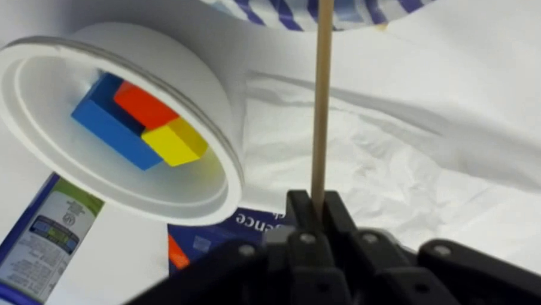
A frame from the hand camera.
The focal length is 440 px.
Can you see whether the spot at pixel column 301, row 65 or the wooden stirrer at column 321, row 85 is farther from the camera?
The spot at pixel column 301, row 65
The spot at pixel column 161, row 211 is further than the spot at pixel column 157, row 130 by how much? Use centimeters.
4.4cm
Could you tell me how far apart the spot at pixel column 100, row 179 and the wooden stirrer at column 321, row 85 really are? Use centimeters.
20.8cm
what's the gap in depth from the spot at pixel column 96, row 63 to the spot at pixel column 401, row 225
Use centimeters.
9.5cm
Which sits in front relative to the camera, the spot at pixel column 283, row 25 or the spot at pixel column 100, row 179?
The spot at pixel column 283, row 25
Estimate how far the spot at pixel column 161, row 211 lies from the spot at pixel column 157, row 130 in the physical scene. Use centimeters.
7.0cm
